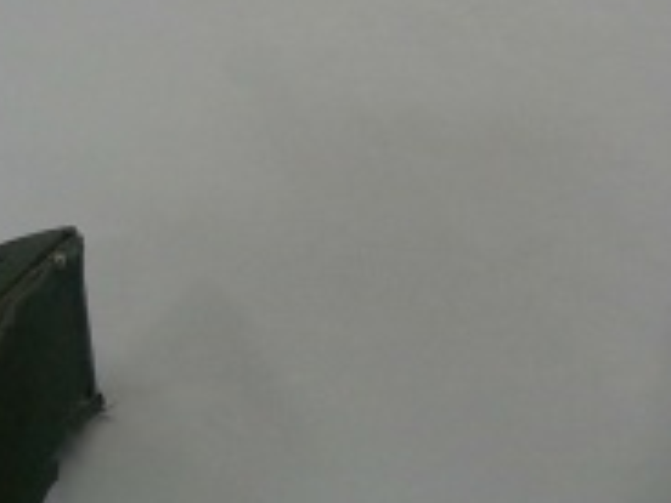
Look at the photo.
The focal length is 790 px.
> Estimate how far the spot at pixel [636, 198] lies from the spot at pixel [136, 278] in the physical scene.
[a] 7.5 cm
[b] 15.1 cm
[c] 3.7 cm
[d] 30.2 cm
[a]
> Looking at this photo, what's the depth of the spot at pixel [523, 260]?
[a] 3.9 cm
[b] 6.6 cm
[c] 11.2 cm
[c]
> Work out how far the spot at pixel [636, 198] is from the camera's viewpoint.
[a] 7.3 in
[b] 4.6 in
[b]
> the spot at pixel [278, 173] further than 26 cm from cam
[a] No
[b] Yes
[a]
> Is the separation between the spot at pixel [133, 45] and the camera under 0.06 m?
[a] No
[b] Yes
[a]
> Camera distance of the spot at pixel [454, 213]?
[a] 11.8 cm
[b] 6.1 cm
[a]
